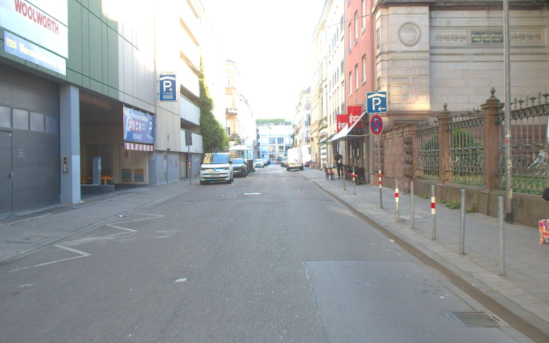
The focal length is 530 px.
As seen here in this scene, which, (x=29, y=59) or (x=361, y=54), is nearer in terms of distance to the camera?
(x=29, y=59)

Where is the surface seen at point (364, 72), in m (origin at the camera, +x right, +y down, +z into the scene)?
(4.95, -5.19, 28.94)

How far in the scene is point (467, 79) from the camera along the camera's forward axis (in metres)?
24.7

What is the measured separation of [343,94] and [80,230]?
28.6 meters

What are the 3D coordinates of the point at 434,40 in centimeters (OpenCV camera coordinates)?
(757, -591, 2477)

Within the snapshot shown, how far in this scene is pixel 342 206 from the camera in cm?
1687

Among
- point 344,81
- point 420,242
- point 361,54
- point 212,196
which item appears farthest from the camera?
point 344,81

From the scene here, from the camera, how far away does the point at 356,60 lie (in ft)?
102

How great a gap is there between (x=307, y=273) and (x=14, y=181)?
1135cm

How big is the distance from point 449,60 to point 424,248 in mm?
18205

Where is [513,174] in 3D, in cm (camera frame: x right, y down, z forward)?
(520, 5, 1139)

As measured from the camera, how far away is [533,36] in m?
24.8

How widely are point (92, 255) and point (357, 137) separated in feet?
80.0

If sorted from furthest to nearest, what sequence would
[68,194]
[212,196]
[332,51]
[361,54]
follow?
[332,51] > [361,54] > [212,196] > [68,194]

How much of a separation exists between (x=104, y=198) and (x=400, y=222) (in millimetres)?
12516

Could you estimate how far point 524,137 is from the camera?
1085 centimetres

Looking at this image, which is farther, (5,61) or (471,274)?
(5,61)

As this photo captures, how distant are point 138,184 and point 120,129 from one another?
13.3 ft

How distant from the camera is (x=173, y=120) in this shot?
35202 mm

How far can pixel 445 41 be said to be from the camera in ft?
81.2

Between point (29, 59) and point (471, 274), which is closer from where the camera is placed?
point (471, 274)

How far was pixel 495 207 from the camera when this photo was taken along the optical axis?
1182cm

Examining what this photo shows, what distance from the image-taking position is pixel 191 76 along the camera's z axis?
44.2m
